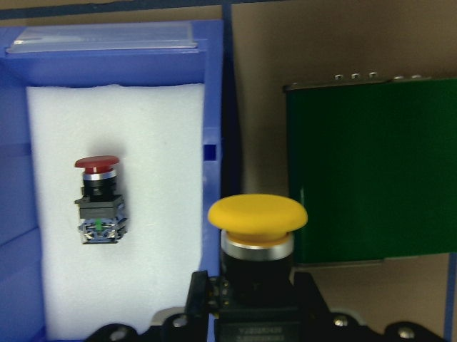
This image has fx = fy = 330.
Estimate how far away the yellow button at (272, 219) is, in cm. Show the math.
Real size ≈ 4.2 cm
Edges: (209, 219), (307, 219)
Apparent size = 307 − 209 = 98 px
Distance = focal length × real size ÷ apparent size = 330 × 4.2 ÷ 98 = 14.1 cm
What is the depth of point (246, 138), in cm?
34.8
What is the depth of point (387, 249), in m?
0.291
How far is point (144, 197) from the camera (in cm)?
32.6
